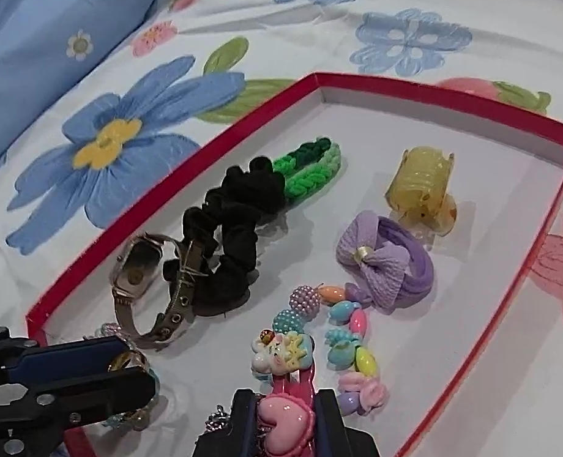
What's the distance between the point at (128, 424) and the point at (166, 179) (mm)?
157
What depth does the camera see the point at (464, 276) at (mm)?
153
how far away is the point at (128, 424) from the camera in this shot
Use mm.
149
